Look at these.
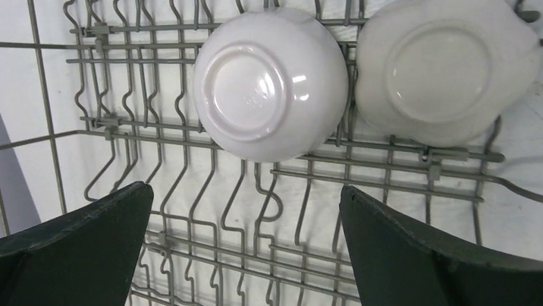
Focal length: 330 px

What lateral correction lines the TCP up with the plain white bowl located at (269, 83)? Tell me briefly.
Around 1.3 centimeters to the right.

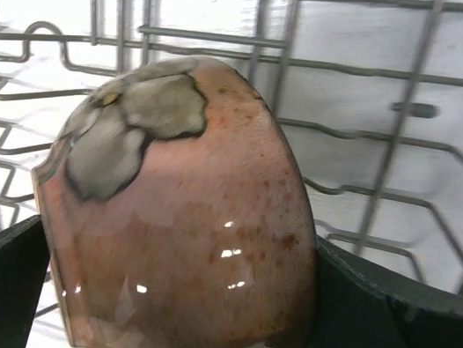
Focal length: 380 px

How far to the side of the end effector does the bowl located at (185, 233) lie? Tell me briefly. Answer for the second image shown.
Roughly 0.8 centimeters to the right for the bowl located at (185, 233).

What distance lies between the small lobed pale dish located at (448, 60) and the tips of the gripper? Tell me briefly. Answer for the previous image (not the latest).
Something like 12.2 centimeters.

